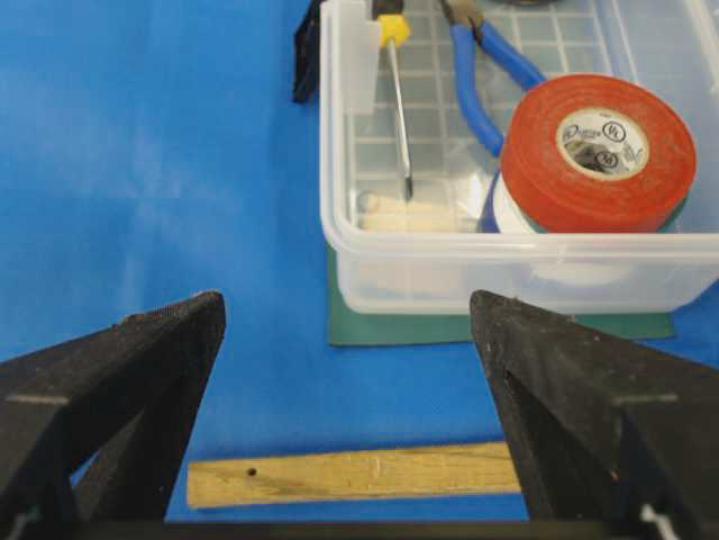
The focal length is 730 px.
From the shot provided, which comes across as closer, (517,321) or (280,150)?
(517,321)

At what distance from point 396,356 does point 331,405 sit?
0.124 ft

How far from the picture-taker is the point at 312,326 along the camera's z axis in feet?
1.119

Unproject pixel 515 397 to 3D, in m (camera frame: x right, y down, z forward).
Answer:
(0.029, 0.021, 0.133)

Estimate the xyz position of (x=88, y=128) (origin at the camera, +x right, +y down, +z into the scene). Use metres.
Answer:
(-0.145, -0.082, 0.396)

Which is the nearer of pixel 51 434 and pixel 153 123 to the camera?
pixel 51 434

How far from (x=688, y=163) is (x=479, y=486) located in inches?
5.98

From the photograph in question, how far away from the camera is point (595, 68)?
1.389ft

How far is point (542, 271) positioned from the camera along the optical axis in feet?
0.997

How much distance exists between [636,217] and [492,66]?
0.178m

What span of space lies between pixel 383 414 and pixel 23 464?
0.249 m

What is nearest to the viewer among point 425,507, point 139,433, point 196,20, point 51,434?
point 51,434

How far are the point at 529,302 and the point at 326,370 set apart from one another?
98 mm

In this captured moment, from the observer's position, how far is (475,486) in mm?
292

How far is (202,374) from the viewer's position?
0.149 metres

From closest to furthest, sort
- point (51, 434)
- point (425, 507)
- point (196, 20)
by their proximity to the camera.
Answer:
point (51, 434) → point (425, 507) → point (196, 20)

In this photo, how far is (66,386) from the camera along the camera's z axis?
0.312 ft

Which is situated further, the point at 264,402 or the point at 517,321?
the point at 264,402

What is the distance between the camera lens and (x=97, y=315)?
0.342 metres

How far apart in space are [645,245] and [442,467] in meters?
0.118

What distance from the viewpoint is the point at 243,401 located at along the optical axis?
1.062ft

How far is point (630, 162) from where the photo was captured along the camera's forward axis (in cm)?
29.7

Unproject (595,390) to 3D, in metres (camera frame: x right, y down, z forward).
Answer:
(0.033, 0.015, 0.099)
